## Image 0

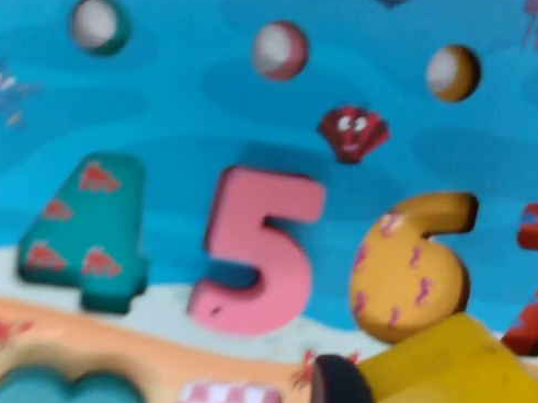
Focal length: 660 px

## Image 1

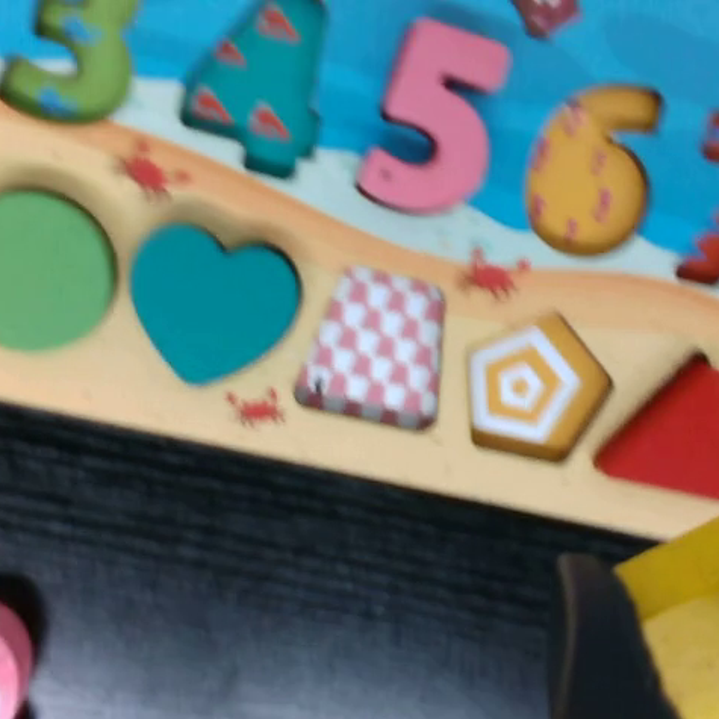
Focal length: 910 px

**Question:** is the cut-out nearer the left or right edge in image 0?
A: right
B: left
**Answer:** A

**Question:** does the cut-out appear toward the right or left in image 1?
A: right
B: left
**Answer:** B

